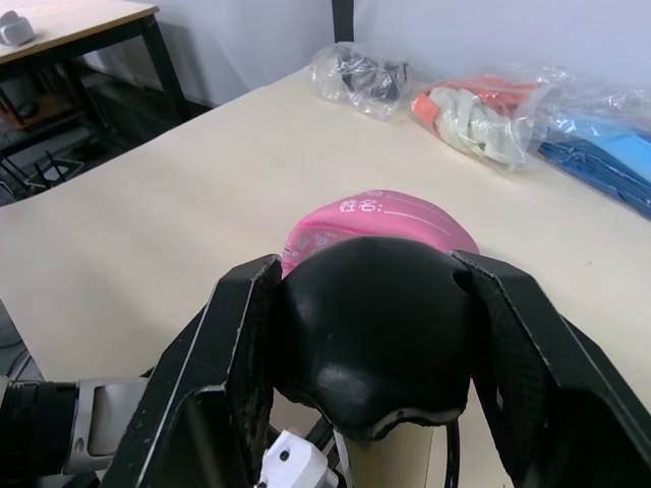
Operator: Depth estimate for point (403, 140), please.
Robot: 25.3 inches
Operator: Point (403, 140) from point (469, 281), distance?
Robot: 23.3 inches
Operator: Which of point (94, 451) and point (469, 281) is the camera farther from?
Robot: point (94, 451)
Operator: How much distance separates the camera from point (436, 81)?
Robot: 27.6 inches
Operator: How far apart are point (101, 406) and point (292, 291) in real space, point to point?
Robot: 9.3 inches
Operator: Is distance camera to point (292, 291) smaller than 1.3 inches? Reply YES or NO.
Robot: NO
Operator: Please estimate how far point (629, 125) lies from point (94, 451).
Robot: 26.4 inches
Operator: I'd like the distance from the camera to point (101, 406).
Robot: 9.8 inches
